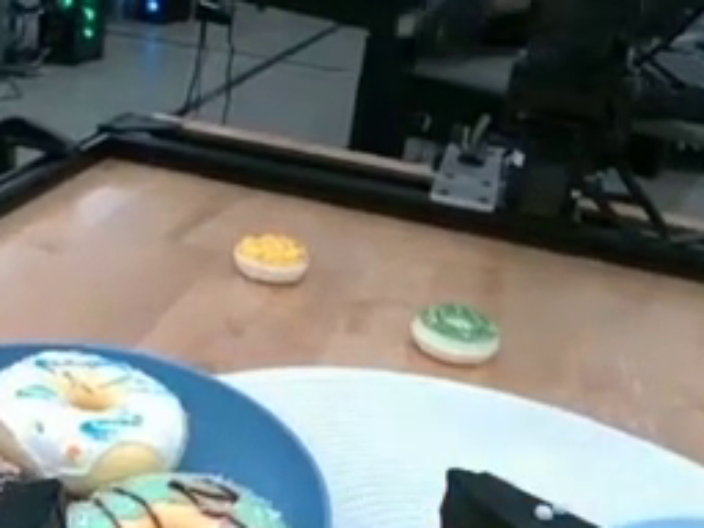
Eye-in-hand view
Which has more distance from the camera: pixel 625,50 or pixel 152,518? Pixel 625,50
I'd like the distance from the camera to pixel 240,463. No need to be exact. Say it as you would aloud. Thirty-seven centimetres
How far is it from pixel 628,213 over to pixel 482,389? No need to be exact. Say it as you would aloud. Thirty-five centimetres
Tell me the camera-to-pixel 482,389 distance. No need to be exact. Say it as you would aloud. Fifty-two centimetres
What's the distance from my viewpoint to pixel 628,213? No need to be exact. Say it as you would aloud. Eighty-one centimetres
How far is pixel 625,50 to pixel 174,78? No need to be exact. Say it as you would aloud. Four hundred sixty-eight centimetres
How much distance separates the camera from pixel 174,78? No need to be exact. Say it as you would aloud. Five hundred twelve centimetres
